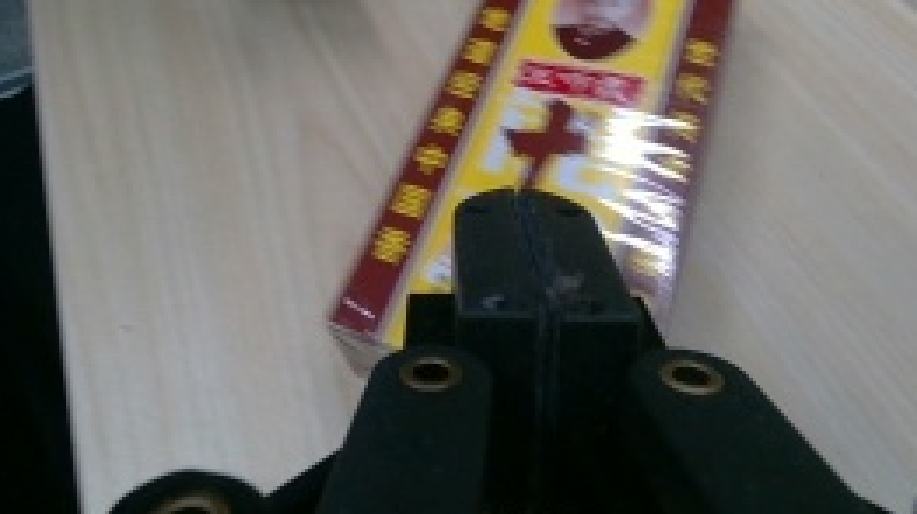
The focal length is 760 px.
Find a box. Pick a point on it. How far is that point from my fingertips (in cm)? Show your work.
Where the fingertips would meet: pixel (500, 236), depth ≈ 11.2 cm
Box: pixel (572, 106), depth ≈ 16.3 cm
Forward = object depth − fingertip depth = 16.3 − 11.2 = 5.1 cm
Right of the fingertips ≈ 1.9 cm
Down from the fingertips ≈ -2.5 cm
Straight-line distance = √(forward² + right² + down²) = √(5.1² + 1.9² + (-2.5)²) = 6.0 cm
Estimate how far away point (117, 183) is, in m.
0.198
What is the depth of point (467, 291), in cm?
7.8
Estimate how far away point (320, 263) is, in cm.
17.6
